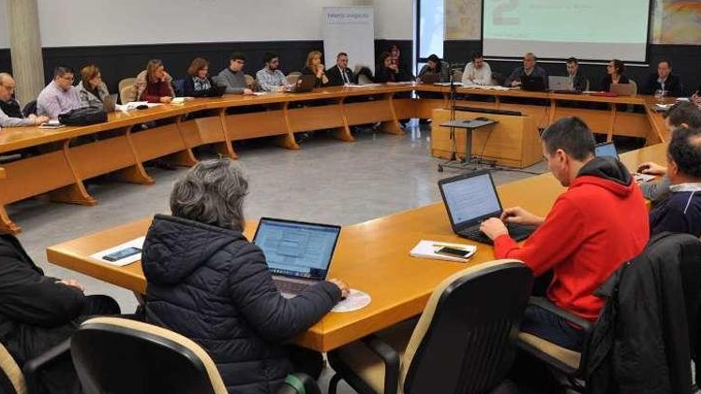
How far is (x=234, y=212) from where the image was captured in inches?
79.2

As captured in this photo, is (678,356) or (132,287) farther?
(132,287)

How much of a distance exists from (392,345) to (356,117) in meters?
7.48

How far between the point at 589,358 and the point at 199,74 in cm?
725

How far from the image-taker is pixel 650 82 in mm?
9035

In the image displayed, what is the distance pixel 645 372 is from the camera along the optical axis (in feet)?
6.90

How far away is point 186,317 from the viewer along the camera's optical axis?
1910 mm

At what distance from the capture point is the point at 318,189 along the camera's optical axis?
6.79 meters

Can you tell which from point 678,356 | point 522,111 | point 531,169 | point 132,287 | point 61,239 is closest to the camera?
point 678,356

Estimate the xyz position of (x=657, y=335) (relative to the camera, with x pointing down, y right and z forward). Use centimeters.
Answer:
(40, 89, 210)

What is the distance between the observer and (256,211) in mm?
6010

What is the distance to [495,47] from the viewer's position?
453 inches

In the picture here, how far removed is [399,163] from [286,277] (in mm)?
5628

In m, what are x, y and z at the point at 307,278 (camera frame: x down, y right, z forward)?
(0.27, -0.14, 2.44)

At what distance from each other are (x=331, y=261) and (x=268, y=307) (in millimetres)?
646

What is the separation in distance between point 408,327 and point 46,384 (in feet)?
3.85

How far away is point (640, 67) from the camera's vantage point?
1033 cm

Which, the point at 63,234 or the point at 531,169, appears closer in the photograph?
the point at 63,234

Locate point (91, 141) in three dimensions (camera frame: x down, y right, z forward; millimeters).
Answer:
(-505, -2363, 6777)

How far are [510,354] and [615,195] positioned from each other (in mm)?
643

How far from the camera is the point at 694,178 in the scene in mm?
2970

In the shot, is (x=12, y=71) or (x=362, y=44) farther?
(x=362, y=44)

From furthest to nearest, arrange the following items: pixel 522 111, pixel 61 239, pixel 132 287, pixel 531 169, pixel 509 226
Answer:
pixel 522 111 → pixel 531 169 → pixel 61 239 → pixel 509 226 → pixel 132 287
